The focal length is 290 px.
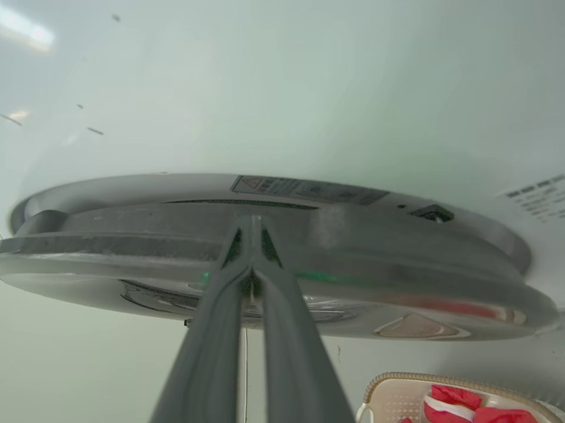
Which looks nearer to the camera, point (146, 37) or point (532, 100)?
point (146, 37)

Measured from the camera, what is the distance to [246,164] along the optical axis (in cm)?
12.5

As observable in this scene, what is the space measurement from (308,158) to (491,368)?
1.967 feet

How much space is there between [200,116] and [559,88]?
115 mm

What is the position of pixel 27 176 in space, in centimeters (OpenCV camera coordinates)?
(-13.2, -1.8, 13.3)

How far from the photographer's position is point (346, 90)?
93 millimetres

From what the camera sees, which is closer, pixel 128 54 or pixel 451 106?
pixel 128 54

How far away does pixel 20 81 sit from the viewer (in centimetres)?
8.4

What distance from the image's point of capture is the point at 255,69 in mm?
84

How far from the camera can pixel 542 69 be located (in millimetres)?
90

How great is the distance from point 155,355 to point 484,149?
534mm

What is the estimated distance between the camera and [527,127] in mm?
110

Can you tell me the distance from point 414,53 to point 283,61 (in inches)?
1.41

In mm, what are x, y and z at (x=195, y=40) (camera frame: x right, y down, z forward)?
(-24, -47, 76)

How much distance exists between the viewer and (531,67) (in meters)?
0.088

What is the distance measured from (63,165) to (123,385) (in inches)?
18.25

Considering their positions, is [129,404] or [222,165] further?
[129,404]

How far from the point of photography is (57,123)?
0.101 meters

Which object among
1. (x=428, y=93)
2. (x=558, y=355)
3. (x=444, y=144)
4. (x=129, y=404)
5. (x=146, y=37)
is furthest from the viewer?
(x=558, y=355)

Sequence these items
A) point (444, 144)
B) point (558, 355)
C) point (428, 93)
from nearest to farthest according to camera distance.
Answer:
point (428, 93), point (444, 144), point (558, 355)

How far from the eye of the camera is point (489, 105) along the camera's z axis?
0.330 ft

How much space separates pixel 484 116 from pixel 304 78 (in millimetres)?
64

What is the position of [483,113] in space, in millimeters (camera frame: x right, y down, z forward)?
(67, -33, 103)
